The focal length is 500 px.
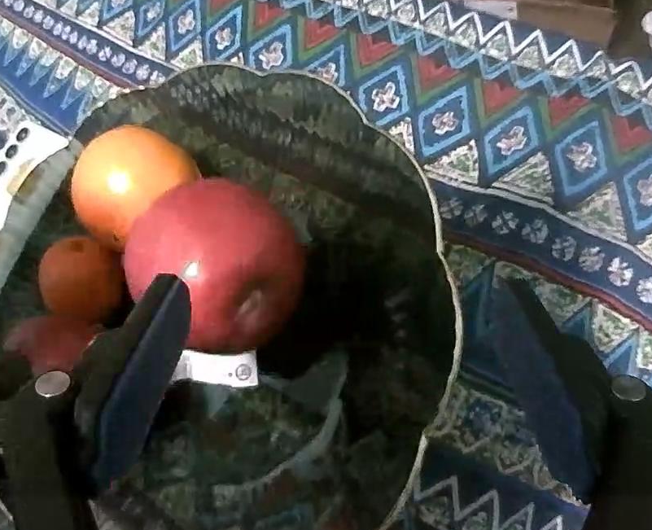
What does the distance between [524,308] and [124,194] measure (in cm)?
17.3

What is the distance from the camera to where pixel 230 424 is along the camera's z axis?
0.719 feet

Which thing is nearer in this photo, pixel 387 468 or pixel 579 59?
pixel 387 468

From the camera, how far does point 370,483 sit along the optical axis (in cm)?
18.8

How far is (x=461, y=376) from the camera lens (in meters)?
0.189

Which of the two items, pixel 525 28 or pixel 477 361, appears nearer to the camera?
pixel 477 361

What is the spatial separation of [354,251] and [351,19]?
13.1cm

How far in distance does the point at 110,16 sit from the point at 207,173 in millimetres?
162

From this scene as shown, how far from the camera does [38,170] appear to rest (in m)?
0.288

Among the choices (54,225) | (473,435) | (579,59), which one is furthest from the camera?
(54,225)

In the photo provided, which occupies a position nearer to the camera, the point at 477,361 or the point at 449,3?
the point at 477,361

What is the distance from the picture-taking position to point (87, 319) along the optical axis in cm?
22.8

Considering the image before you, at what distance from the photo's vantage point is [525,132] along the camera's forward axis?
0.702 feet

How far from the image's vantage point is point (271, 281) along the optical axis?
7.03 inches

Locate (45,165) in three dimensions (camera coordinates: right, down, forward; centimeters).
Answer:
(-18.5, -5.7, 28.9)

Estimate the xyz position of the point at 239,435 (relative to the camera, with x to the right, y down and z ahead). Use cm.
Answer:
(-3.8, 7.8, 21.6)

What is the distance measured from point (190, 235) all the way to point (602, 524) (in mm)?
149

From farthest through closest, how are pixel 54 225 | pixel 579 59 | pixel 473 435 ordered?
pixel 54 225 > pixel 579 59 > pixel 473 435

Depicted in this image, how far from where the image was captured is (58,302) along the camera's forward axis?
0.225m

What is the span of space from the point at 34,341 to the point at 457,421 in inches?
6.96

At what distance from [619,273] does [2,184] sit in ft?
1.191

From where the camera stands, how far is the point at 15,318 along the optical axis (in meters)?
0.263

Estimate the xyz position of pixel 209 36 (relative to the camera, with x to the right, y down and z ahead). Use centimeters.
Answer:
(-7.3, -13.7, 27.8)
